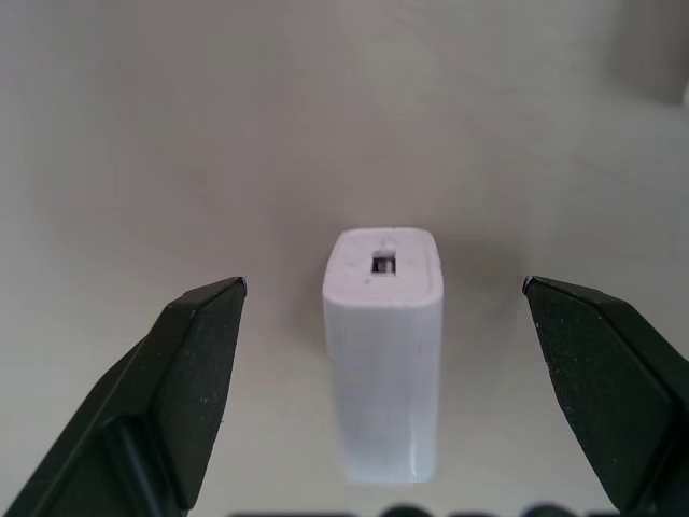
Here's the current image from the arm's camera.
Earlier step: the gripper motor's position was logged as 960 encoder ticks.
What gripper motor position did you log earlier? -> 960 encoder ticks.
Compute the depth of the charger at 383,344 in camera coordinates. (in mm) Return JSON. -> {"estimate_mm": 80}
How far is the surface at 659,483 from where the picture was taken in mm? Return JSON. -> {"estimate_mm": 62}
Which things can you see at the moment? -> I can see a white block-like object with a small opening, a pale surface, my two dark gripper fingers, some dark rounded shapes at the bottom edge and a bit of something white at the right edge.
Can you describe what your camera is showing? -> My two dark gripper fingers are open on either side of a white, rounded block-shaped object with a small rectangular opening in its end, on a pale surface.
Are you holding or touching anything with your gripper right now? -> No, my gripper is open and isn't holding or touching anything.
